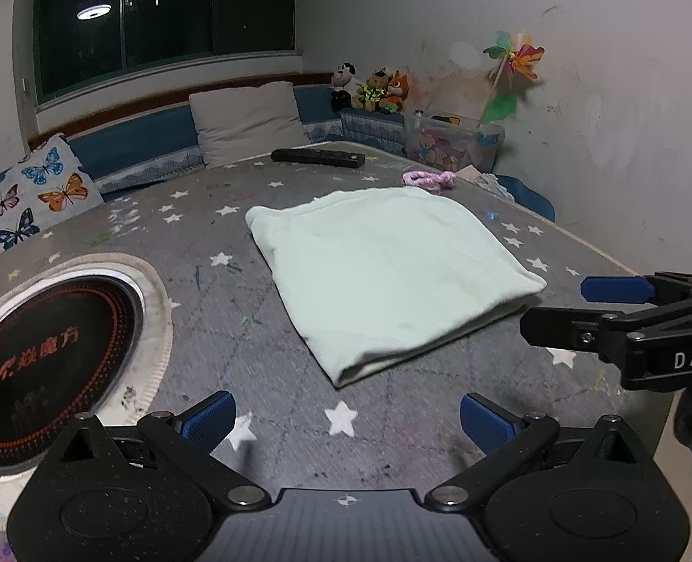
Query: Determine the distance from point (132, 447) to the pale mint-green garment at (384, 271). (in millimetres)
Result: 216 millimeters
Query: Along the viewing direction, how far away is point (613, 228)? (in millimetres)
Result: 1153 millimeters
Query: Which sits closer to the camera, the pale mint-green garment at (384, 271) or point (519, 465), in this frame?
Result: point (519, 465)
